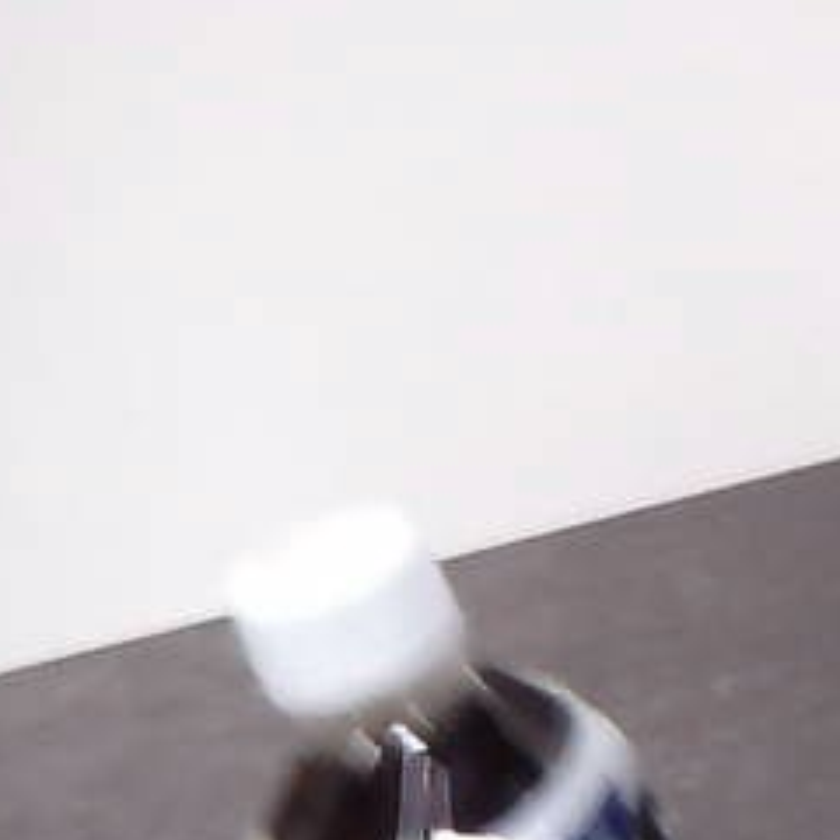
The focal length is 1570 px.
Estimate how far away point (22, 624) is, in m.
0.874
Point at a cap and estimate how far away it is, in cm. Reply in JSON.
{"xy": [344, 610], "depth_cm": 22.6}
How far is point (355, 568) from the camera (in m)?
0.229
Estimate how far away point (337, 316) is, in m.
0.764
